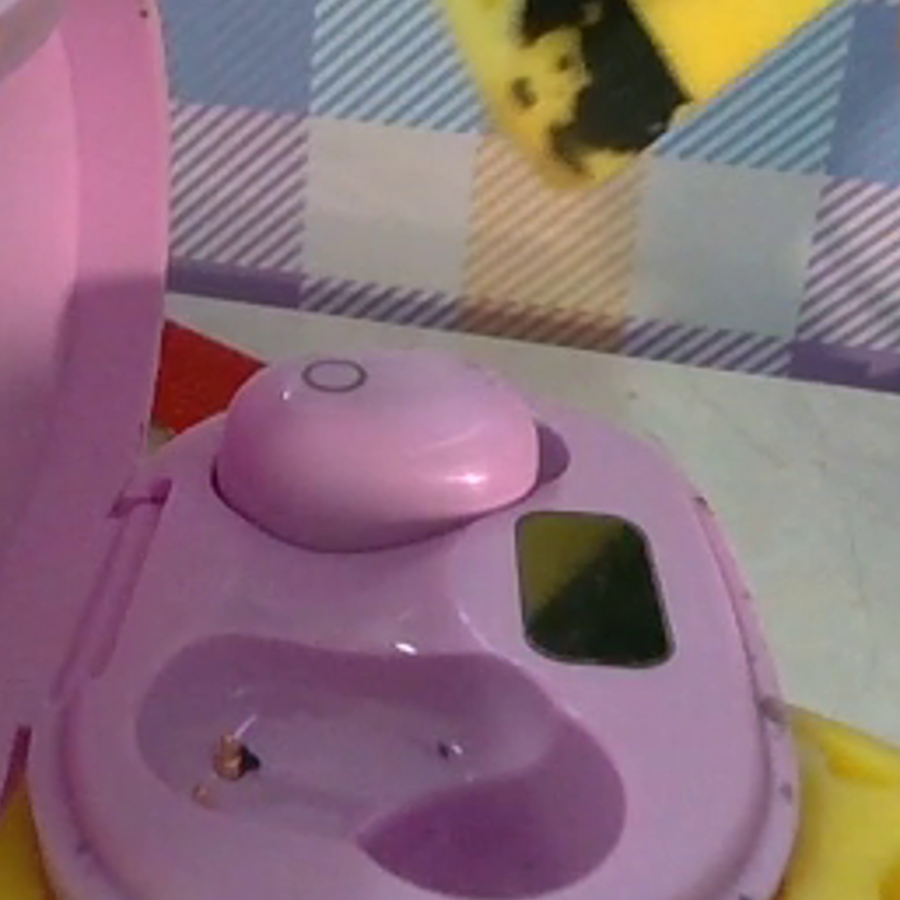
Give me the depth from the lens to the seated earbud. 84 mm from the camera.
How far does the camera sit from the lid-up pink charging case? Around 68 mm.
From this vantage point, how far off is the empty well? It's 72 mm away.
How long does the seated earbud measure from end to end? Best guess, 20 mm.
